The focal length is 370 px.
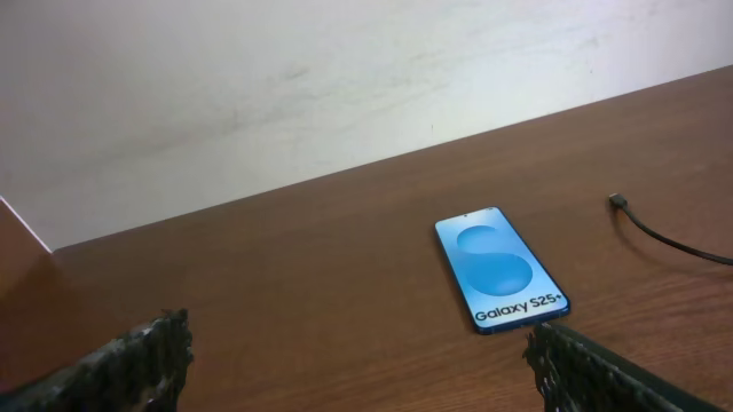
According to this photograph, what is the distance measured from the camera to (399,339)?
30.7 centimetres

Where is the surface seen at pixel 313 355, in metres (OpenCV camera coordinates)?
(-0.046, 0.126, 0.314)

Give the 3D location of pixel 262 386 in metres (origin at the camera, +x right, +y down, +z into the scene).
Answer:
(-0.085, 0.146, 0.301)

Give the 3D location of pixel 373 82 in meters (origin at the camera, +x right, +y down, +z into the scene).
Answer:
(0.010, -0.191, 0.573)

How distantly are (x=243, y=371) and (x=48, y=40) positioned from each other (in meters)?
0.54

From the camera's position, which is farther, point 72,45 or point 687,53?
point 687,53

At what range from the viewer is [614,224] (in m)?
0.35

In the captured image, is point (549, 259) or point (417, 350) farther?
point (549, 259)

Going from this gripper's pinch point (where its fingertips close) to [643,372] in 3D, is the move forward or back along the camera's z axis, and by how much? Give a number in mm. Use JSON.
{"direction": "back", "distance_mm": 26}

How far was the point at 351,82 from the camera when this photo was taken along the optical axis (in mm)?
570

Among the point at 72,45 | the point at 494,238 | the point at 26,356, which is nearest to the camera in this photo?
the point at 494,238

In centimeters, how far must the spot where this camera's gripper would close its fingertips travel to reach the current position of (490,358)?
21.2

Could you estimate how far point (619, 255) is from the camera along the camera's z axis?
0.32m

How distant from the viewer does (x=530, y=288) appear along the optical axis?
0.30 m

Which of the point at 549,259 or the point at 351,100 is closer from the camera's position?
the point at 549,259

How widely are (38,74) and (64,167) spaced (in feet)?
0.47

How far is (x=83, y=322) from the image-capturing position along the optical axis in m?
0.45

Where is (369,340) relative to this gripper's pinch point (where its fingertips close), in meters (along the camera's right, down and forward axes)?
(0.003, 0.079, 0.218)

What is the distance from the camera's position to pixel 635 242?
0.33 meters

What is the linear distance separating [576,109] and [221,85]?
567 millimetres

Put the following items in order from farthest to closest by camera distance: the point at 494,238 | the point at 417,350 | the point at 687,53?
the point at 687,53
the point at 494,238
the point at 417,350

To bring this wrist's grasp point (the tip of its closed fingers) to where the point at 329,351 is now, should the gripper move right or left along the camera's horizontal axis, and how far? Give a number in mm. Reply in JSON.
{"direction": "left", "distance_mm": 31}

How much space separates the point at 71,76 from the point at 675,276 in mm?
761

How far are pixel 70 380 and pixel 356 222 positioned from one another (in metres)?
0.42

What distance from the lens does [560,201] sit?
1.336ft

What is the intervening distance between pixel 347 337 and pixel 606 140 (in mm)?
432

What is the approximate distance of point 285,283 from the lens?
0.41 metres
